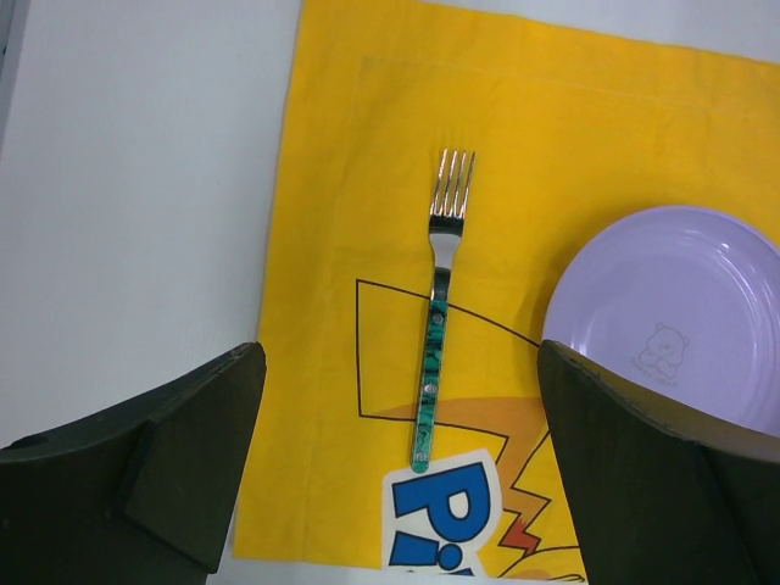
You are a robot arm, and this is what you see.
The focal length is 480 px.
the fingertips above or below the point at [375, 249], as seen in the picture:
below
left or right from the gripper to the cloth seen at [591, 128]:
right
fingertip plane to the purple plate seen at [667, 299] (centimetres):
13.2
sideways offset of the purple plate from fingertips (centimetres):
right 18.9
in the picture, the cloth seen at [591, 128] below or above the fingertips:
above
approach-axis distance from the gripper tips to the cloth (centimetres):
22.4
